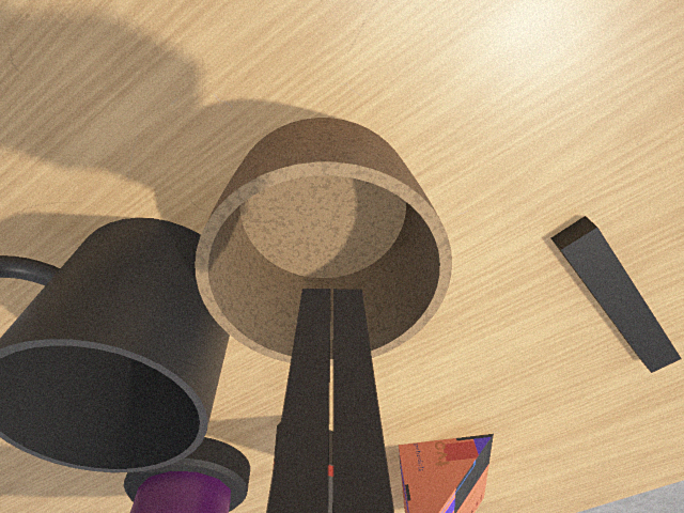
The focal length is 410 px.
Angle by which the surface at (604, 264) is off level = 0°
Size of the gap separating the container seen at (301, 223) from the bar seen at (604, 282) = 0.075 meters
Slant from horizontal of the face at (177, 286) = 90°
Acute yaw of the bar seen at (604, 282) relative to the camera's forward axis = 39°
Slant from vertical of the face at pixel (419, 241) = 4°
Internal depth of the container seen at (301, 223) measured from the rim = 0.052 meters
